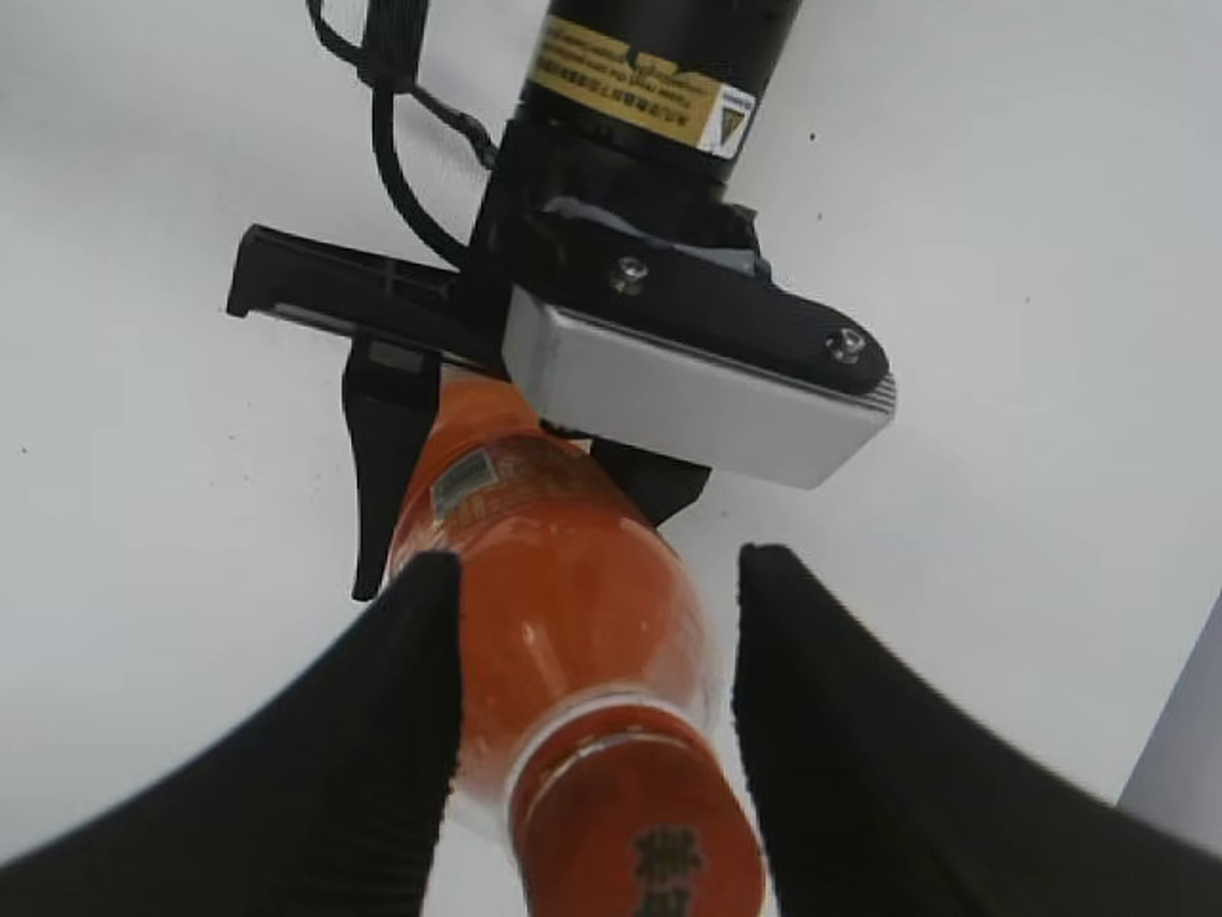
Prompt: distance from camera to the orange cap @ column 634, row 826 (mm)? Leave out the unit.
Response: 102

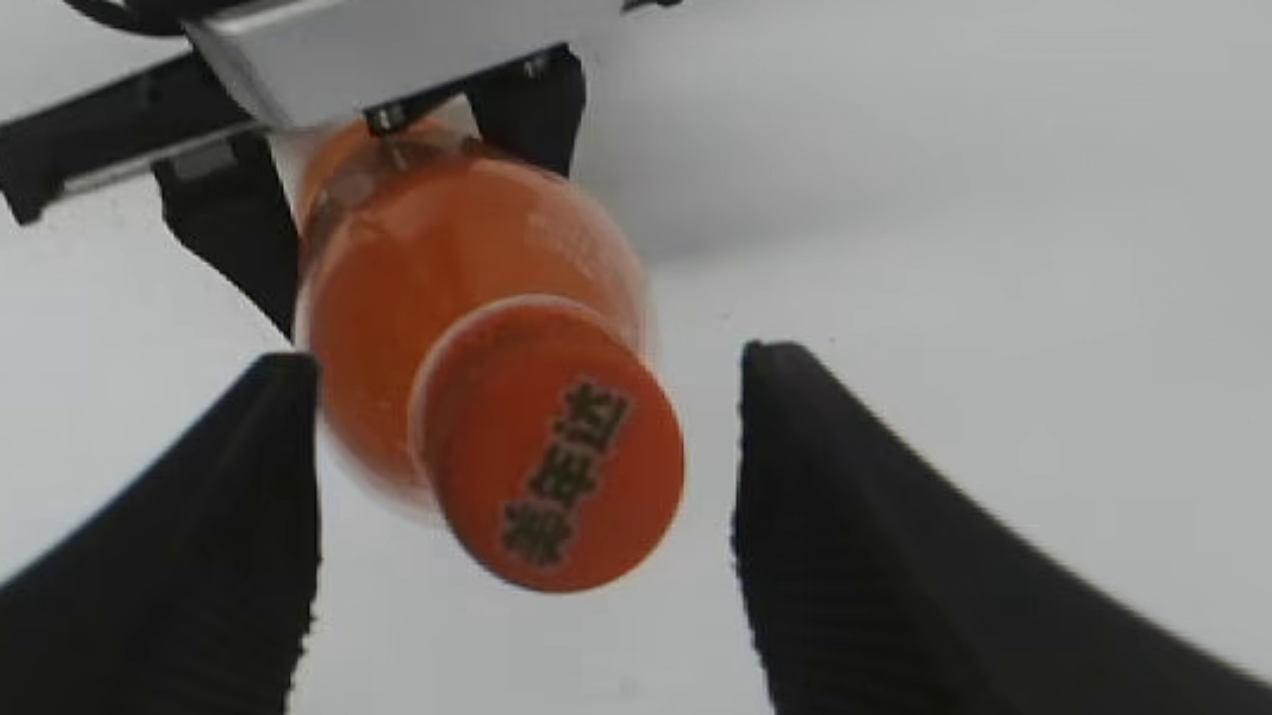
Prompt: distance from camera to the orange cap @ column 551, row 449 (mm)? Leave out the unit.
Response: 121

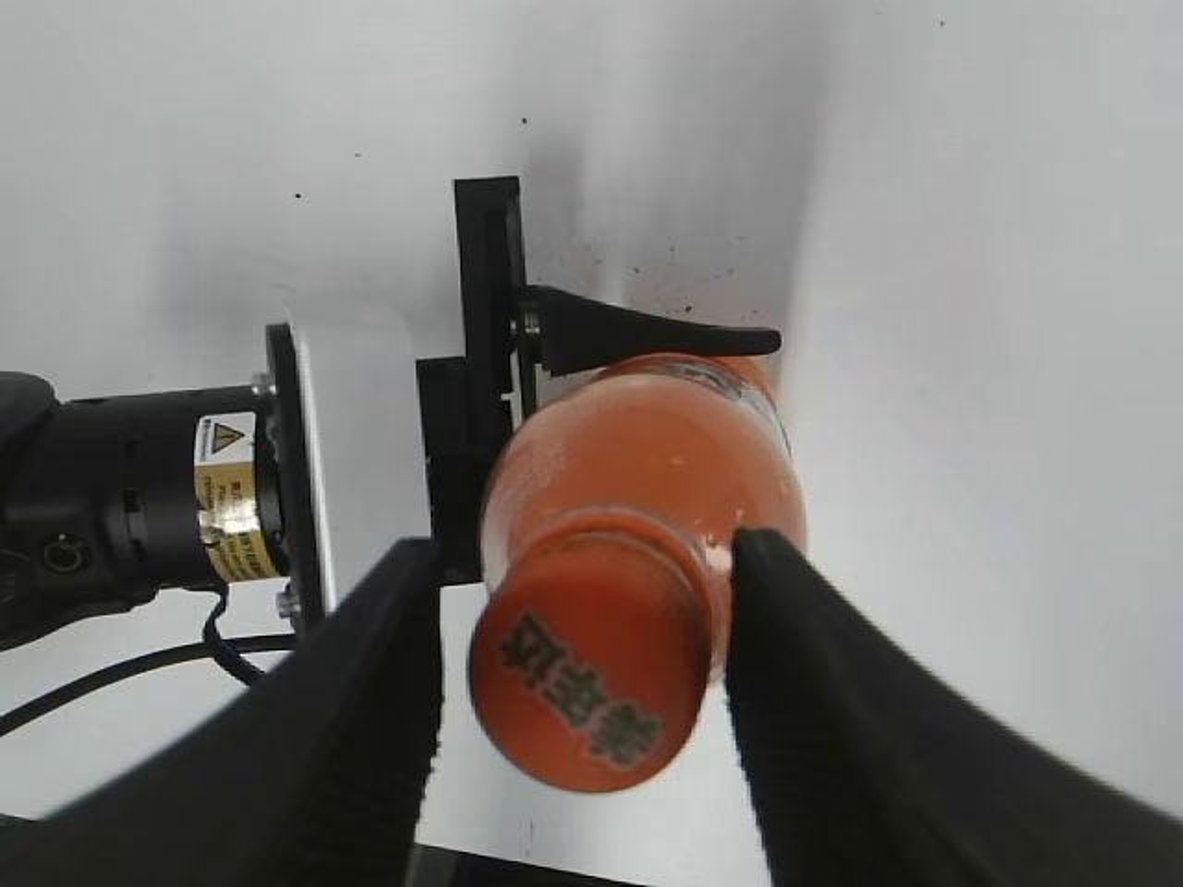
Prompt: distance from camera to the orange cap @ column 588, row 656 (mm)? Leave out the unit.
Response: 98

